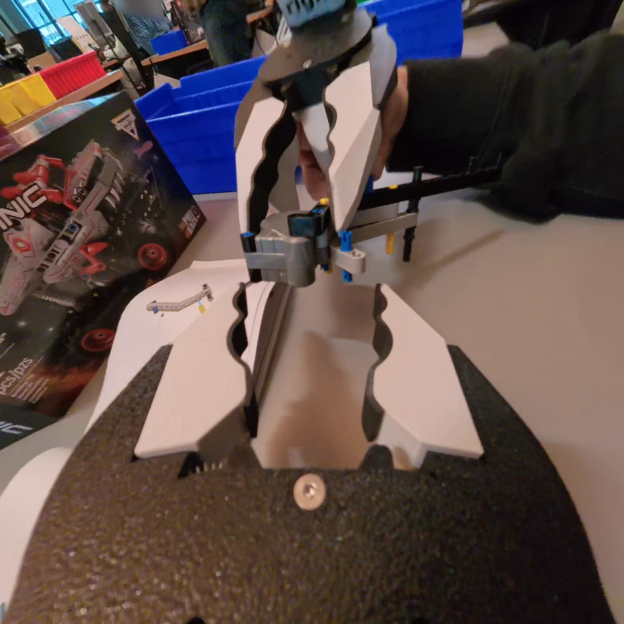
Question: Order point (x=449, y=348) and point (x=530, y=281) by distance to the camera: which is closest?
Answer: point (x=449, y=348)

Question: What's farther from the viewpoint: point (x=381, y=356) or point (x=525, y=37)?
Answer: point (x=525, y=37)

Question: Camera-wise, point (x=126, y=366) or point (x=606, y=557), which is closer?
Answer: point (x=606, y=557)

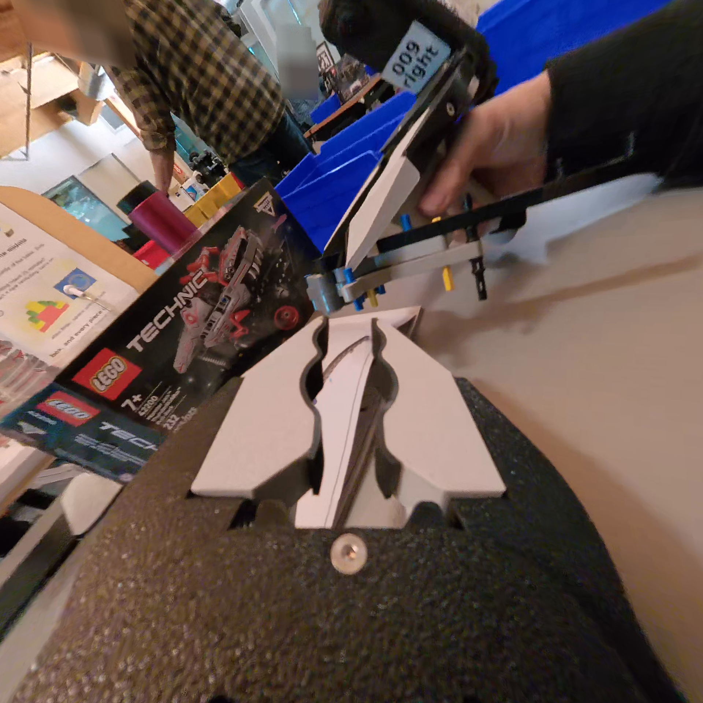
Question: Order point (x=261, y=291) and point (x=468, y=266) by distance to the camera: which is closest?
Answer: point (x=468, y=266)

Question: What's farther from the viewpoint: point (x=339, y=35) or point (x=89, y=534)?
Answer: point (x=89, y=534)

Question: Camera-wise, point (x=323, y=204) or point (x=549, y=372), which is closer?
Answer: point (x=549, y=372)

